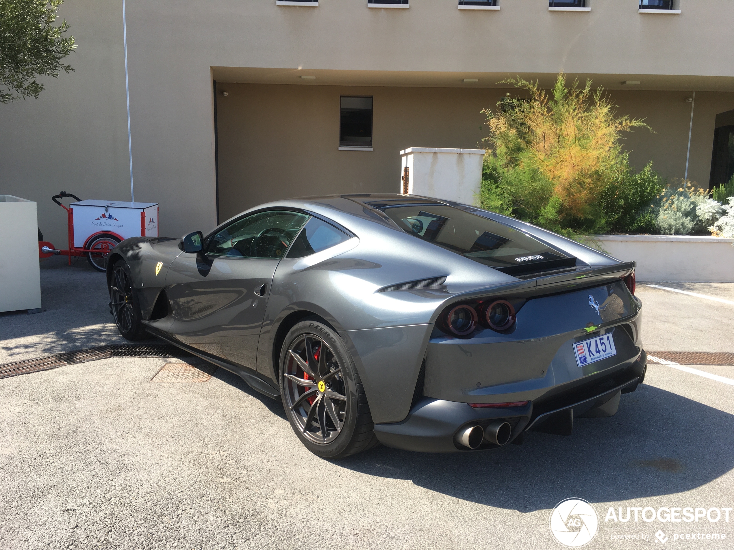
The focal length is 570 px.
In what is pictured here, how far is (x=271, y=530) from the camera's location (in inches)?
99.4

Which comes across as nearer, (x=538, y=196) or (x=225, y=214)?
(x=538, y=196)

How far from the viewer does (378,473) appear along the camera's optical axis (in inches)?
120

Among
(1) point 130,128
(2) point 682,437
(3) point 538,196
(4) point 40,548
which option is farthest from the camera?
(1) point 130,128

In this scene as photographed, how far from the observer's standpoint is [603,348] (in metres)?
3.02

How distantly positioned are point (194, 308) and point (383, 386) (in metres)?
1.94

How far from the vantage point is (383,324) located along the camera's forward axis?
2.74 metres

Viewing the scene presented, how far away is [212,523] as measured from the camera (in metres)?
2.57

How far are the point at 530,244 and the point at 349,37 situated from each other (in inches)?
333

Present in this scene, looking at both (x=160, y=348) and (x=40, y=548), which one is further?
(x=160, y=348)

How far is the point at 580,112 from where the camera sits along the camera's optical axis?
32.0ft

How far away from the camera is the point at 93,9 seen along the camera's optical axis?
10.7 meters

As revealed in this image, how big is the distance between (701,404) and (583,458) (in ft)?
4.67

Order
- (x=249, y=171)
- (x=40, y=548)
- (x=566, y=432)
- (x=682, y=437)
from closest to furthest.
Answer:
(x=40, y=548) < (x=566, y=432) < (x=682, y=437) < (x=249, y=171)

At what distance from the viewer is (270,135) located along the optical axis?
43.4 feet

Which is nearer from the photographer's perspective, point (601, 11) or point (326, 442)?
point (326, 442)

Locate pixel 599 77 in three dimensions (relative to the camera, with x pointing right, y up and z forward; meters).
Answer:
(4.65, 3.95, 11.46)

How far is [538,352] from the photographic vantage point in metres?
2.71

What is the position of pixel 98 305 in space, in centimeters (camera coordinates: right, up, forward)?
(-319, -36, 683)

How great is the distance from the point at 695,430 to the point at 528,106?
7804mm

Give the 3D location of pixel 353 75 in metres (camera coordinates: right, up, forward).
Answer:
(-0.27, 4.03, 11.59)

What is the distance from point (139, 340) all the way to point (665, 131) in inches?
506

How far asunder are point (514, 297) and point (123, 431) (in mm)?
2431
